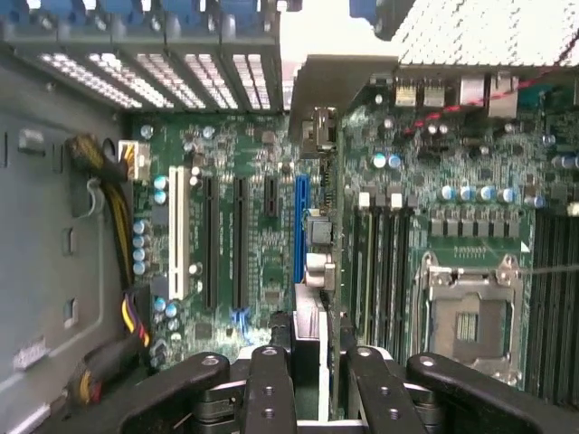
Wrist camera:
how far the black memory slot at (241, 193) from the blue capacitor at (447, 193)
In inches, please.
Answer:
5.3 inches
